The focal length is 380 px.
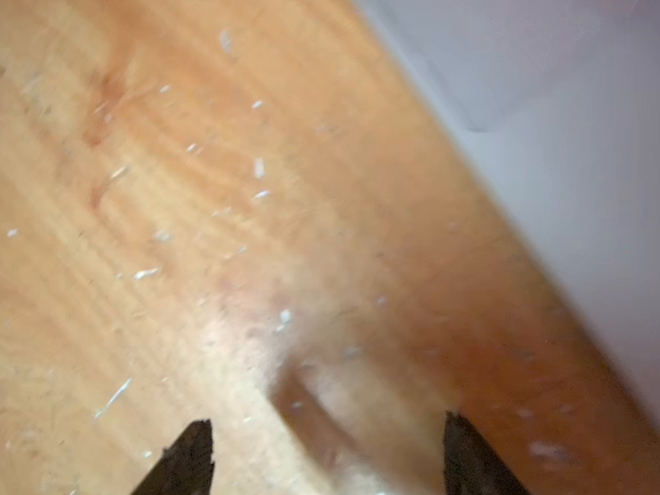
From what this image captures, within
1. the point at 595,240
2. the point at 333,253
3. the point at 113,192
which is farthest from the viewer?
the point at 113,192

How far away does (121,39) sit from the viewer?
12.9 centimetres

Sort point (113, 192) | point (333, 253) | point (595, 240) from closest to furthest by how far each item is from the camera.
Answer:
point (595, 240), point (333, 253), point (113, 192)

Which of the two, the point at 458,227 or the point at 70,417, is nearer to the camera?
the point at 458,227

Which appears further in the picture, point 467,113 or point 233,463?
point 233,463

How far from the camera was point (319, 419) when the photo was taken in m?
0.11

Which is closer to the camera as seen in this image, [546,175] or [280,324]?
[546,175]

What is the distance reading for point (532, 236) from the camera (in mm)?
91

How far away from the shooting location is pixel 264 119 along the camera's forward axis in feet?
0.37

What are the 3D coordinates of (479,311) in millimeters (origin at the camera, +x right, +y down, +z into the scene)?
(37, 14, 96)

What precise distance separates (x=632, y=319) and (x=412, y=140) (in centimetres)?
6.3

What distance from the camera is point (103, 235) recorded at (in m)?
0.14

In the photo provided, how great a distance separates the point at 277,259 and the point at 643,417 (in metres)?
0.09

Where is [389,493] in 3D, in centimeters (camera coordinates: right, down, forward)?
(1.6, 6.1, 10.6)

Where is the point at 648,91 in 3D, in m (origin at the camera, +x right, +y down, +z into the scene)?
(0.069, -0.032, 0.081)

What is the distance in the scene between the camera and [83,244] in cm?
13.8

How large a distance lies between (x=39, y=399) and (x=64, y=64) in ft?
0.39

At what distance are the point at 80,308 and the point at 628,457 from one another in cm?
16.7

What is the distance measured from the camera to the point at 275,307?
114mm

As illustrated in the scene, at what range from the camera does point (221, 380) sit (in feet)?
0.40

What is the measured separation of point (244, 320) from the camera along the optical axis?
0.12m

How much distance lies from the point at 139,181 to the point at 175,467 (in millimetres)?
87

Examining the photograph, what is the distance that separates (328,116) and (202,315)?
0.07 m
